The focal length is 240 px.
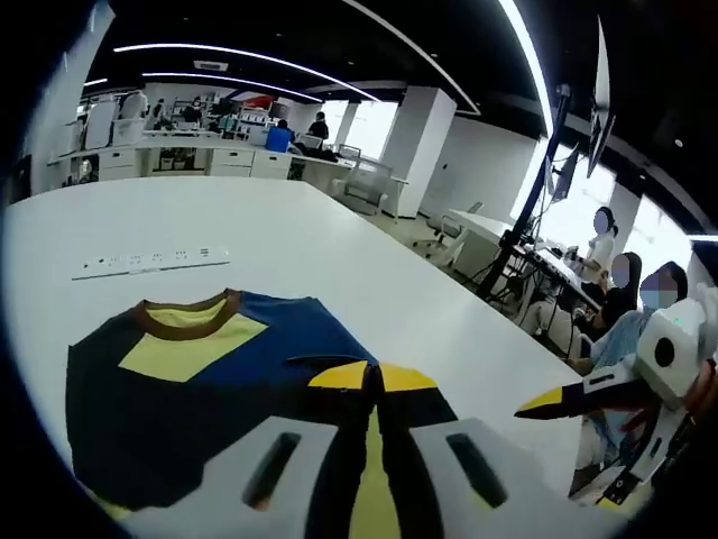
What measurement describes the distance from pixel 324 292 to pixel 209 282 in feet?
0.553

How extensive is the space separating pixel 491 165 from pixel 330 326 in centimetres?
491.2

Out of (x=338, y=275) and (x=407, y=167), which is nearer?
(x=338, y=275)

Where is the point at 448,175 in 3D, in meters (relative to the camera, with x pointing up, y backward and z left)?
(1.885, -4.637, -1.684)

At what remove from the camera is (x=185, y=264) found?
27.1 centimetres

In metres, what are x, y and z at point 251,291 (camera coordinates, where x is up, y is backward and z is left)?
(-0.036, -0.285, 0.156)

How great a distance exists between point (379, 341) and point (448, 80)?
4.178 meters

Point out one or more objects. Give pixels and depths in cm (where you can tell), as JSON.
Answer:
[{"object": "brown collar", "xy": [185, 314], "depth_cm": 19.9}, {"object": "white power strip", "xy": [153, 261]}]

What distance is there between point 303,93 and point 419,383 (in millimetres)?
7629

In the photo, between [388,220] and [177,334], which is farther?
[388,220]

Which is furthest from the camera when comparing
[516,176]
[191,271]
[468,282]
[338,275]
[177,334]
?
[516,176]

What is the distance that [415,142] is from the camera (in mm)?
3778

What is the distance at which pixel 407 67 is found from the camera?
119.22 inches

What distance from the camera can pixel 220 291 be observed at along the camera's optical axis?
0.261 meters

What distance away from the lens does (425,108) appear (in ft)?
11.506

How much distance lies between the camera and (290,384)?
187 millimetres

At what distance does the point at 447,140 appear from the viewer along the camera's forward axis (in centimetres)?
452.6

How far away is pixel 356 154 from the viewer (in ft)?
14.109
